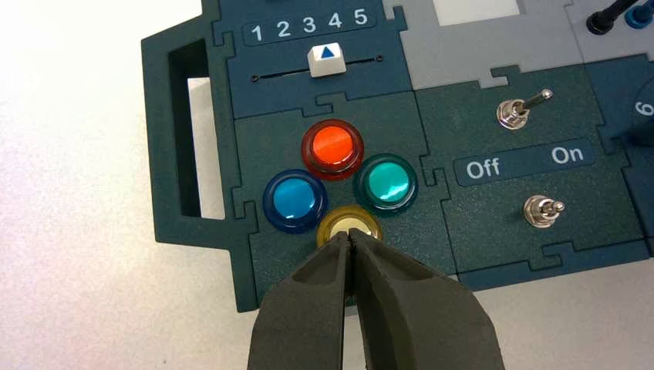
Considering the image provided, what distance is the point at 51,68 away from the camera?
0.277 meters

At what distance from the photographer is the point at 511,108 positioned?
176 millimetres

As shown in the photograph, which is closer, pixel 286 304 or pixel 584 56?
pixel 286 304

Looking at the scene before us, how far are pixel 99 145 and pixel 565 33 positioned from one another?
1.088 feet

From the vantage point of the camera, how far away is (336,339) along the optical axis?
0.069 metres

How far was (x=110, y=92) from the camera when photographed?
27.3 centimetres

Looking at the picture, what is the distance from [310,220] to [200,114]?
159 mm

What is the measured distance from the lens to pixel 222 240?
0.167m

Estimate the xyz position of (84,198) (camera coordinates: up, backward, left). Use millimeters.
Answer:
(-8, -257, 188)

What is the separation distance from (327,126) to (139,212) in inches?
6.87

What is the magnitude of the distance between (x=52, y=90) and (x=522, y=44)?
0.349m

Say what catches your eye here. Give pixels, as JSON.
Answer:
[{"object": "yellow button", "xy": [350, 223]}]

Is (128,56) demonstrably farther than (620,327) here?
Yes

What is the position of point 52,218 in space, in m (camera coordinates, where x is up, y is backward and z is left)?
(-0.024, -0.254, 0.211)

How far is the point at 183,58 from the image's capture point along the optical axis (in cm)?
19.3

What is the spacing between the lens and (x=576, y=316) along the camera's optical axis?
242 millimetres

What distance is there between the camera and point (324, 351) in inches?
2.69
